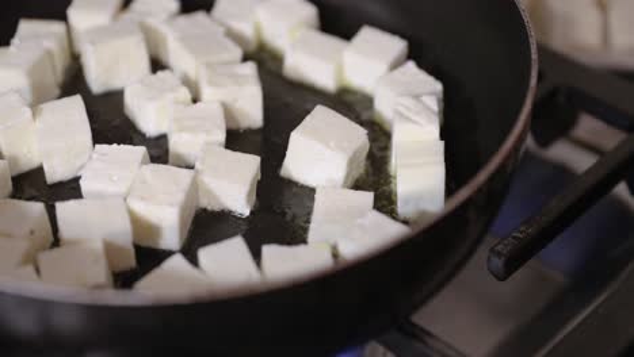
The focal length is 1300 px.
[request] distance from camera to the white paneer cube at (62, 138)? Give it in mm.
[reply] 400 mm or so.
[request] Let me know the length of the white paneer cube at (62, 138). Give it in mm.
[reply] I'd say 26 mm.
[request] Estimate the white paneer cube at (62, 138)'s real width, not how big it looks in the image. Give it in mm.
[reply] Around 17 mm across.
